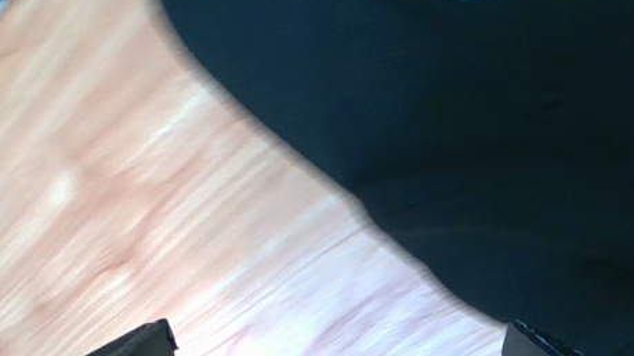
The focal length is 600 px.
Compute the distance along the gripper's forward axis from the finger tips to the black cloth @ (625, 133).
Options: 12.5 cm | 7.3 cm
Answer:
7.3 cm
How far must the arm move sideways so the gripper is aligned with the black cloth @ (625, 133)?
Options: right by 9.3 cm | left by 9.3 cm
Answer:
right by 9.3 cm
